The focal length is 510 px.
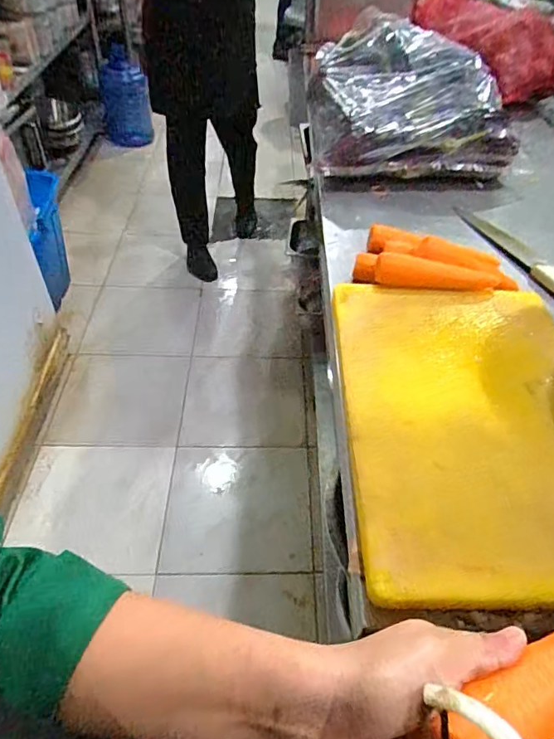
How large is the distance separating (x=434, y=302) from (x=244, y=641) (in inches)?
22.39

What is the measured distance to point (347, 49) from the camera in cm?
116.3

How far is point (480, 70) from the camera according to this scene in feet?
3.52

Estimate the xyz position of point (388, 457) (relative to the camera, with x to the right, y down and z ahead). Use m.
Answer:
(0.115, 0.091, 0.521)

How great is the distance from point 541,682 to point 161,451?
57.62 inches

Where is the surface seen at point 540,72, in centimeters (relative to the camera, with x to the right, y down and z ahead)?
(71.2, -80.0, 140.0)

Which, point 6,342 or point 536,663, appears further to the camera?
point 6,342

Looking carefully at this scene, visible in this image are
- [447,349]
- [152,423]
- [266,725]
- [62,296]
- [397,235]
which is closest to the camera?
[266,725]

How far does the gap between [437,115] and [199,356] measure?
1.25 m

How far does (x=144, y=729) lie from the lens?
24.4cm

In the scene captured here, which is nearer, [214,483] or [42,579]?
[42,579]

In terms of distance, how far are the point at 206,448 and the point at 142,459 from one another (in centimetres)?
19.9

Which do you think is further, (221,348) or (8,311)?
(221,348)

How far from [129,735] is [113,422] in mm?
1708

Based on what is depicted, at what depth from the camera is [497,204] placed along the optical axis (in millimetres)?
1018

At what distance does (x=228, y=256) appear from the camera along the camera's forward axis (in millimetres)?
2322

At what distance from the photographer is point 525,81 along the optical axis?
4.567 feet

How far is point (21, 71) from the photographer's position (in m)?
2.13

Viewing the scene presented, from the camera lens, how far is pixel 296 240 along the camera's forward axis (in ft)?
6.44

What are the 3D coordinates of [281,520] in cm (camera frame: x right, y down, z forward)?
(1.3, 43.8, 146.8)

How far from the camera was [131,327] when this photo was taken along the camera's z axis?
6.780 feet

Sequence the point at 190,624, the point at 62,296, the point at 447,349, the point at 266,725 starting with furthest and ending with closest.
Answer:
1. the point at 62,296
2. the point at 447,349
3. the point at 190,624
4. the point at 266,725

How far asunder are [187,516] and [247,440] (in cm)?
29.7
